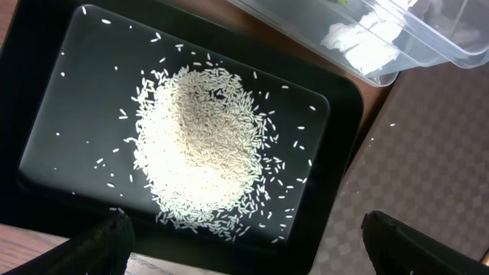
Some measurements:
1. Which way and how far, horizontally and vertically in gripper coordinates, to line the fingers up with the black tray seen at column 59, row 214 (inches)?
6.0 inches to the left, 2.9 inches down
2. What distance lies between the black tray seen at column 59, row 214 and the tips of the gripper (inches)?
7.4 inches
